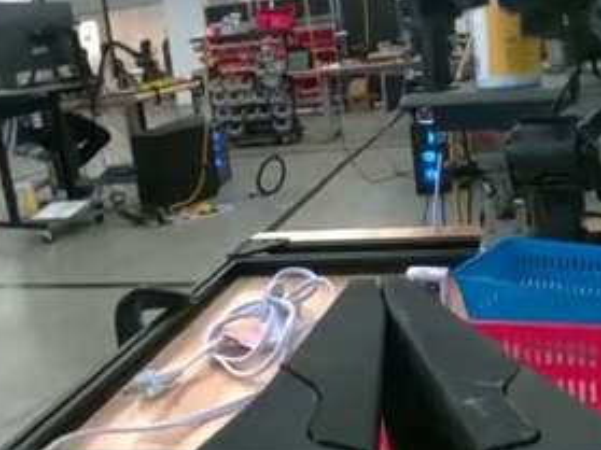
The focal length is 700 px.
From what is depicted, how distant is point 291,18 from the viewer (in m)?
5.18

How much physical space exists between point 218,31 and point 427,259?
4750 mm

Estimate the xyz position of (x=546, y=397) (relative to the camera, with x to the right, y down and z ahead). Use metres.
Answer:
(0.024, 0.016, 0.068)

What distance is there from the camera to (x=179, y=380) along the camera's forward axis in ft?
1.92

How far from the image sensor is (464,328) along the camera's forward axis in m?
0.09

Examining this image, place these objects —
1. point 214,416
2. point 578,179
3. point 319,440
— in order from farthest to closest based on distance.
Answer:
point 578,179 → point 214,416 → point 319,440

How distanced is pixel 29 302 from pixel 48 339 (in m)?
0.51

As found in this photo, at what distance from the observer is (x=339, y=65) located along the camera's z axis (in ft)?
17.01

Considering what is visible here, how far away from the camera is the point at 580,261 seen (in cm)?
60.9

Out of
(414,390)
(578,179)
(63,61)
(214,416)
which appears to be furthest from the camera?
(63,61)

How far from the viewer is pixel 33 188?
449.1cm

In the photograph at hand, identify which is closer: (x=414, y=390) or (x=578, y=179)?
(x=414, y=390)

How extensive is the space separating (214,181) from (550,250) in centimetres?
426.4

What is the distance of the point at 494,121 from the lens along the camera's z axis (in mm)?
1083

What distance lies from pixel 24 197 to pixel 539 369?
4472 millimetres

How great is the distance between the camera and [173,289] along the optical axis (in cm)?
70.8

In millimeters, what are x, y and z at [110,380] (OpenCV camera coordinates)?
(-155, 126, 584)

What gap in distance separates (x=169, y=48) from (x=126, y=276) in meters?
2.44

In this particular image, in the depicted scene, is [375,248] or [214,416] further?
[375,248]

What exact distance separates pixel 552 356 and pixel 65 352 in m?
2.54

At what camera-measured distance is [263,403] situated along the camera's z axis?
6.7cm

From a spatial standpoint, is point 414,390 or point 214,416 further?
point 214,416

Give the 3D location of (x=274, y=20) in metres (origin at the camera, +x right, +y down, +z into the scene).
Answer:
(-0.196, -1.554, 5.208)
